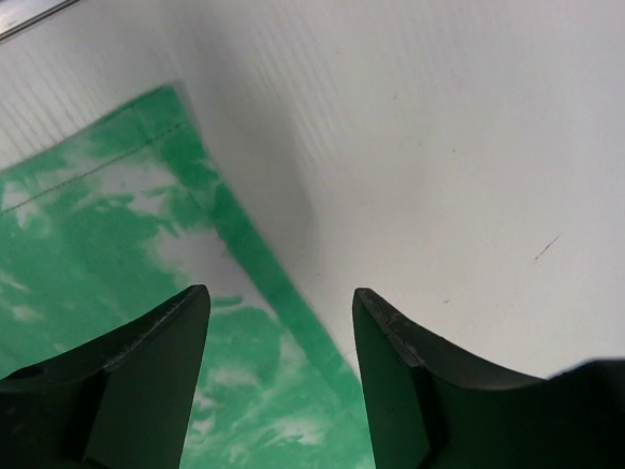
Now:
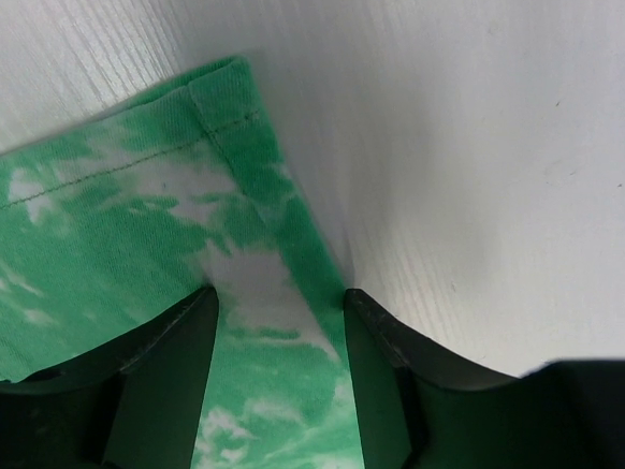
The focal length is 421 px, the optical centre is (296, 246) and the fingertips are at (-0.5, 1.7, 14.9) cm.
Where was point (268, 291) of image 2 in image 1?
[211, 264]
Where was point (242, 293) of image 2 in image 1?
[191, 269]
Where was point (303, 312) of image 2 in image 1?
[242, 279]
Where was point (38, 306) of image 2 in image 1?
[24, 302]
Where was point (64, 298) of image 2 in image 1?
[47, 292]
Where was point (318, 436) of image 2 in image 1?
[275, 399]
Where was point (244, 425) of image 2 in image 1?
[209, 395]
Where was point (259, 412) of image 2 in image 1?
[220, 381]
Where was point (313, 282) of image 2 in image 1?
[246, 252]
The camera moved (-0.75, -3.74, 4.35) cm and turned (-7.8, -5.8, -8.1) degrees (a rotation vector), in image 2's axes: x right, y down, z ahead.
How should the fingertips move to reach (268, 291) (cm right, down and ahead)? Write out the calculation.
Match in image 1: (211, 264)
Lens distortion: small
With the camera's turn undone = (211, 264) rotated by (7.8, 5.8, 8.1) degrees = (257, 198)
Disparity in y = 198 − 291 = -93 px
Pixels from centre = 198 − 246 = -48 px
Depth = (focal length × move down − pixels from centre × move ahead) / disparity = (421 × (-3.74) − (-48) × 4.35) / (-93) = (-1574.54 − (-208.8)) / (-93) = -1365.74 / (-93) = 14.7 cm
Right of the camera = (x − centre x) × depth / focal length = (268 − 296) × 14.7 / 421 = -1.0 cm
Down from the camera = (y − centre y) × depth / focal length = (291 − 246) × 14.7 / 421 = 1.6 cm
Offset = (right, down, depth) − fingertips = (-1.0, 1.6, 14.7) − (-0.5, 1.7, 14.9) = (-0.5, -0.1, -0.2) cm
Between the fingers? yes
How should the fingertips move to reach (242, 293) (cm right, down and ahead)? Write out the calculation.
Match in image 1: (191, 269)
Lens distortion: small
With the camera's turn undone = (191, 269) rotated by (7.8, 5.8, 8.1) degrees = (237, 200)
Disparity in y = 200 − 293 = -93 px
Pixels from centre = 200 − 246 = -46 px
Depth = (focal length × move down − pixels from centre × move ahead) / disparity = (421 × (-3.74) − (-46) × 4.35) / (-93) = (-1574.54 − (-200.1)) / (-93) = -1374.44 / (-93) = 14.8 cm
Right of the camera = (x − centre x) × depth / focal length = (242 − 296) × 14.8 / 421 = -1.9 cm
Down from the camera = (y − centre y) × depth / focal length = (293 − 246) × 14.8 / 421 = 1.7 cm
Offset = (right, down, depth) − fingertips = (-1.9, 1.7, 14.8) − (-0.5, 1.7, 14.9) = (-1.4, 0.0, -0.1) cm
Between the fingers? yes
